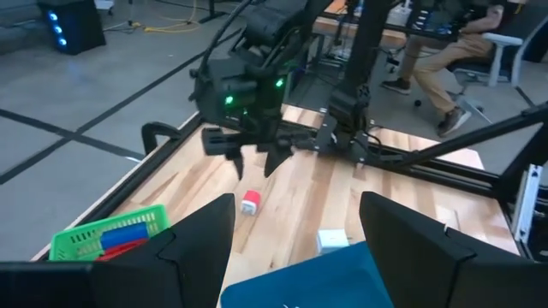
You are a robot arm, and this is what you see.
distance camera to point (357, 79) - 55 centimeters.
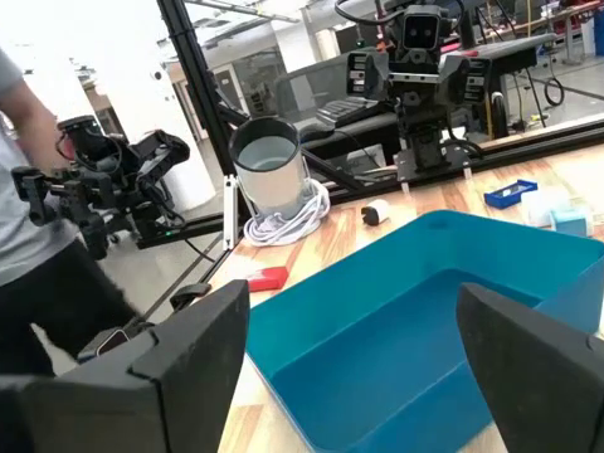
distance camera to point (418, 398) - 22 centimeters.
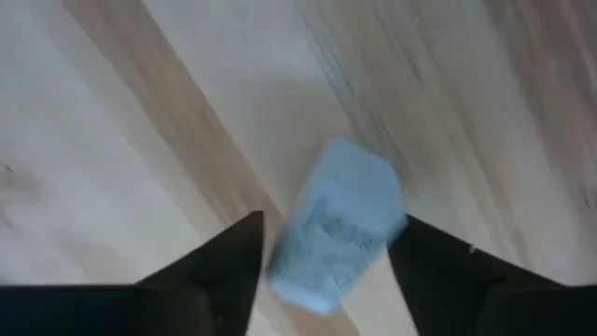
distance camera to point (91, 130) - 13 centimeters.
